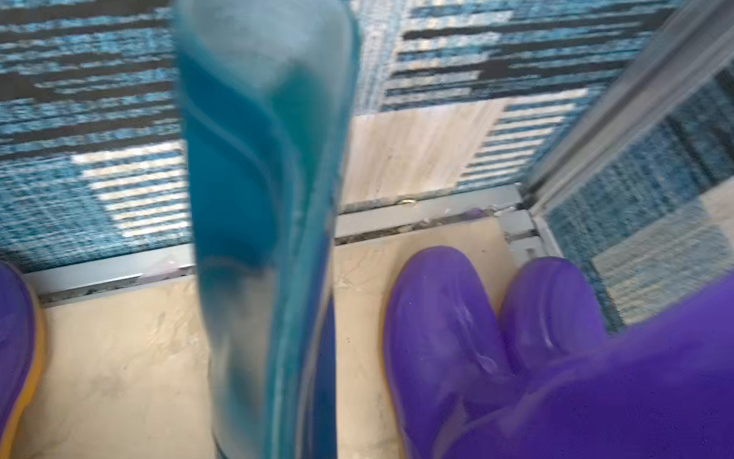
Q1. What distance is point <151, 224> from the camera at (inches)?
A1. Its depth is about 12.6 inches.

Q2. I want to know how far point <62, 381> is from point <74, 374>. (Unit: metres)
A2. They're about 0.010 metres apart.

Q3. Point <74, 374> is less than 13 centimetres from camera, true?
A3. No.

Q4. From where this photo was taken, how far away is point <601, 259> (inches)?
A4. Maybe 16.9 inches.

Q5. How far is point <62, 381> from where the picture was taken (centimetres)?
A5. Approximately 26.1 centimetres.

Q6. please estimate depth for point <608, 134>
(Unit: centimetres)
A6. 37.9 centimetres, roughly.

